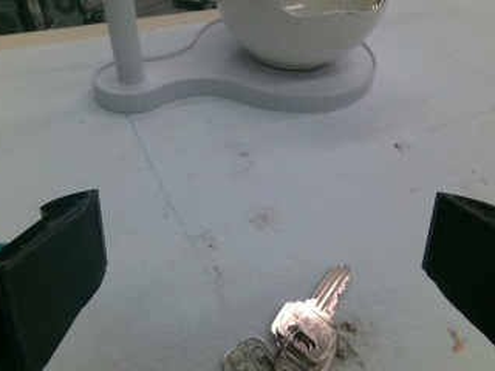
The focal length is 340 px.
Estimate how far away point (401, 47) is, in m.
0.363
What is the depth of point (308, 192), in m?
0.211
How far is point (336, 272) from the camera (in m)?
0.171
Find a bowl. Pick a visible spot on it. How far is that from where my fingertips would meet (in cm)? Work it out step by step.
Where the fingertips would meet: at (259, 207), depth ≈ 11.4 cm
Bowl: at (297, 34), depth ≈ 23.7 cm
Forward = object depth − fingertip depth = 23.7 − 11.4 = 12.3 cm
Right of the fingertips ≈ 3.8 cm
Down from the fingertips ≈ -11.4 cm
Straight-line distance = √(forward² + right² + down²) = √(12.3² + 3.8² + (-11.4)²) = 17.2 cm
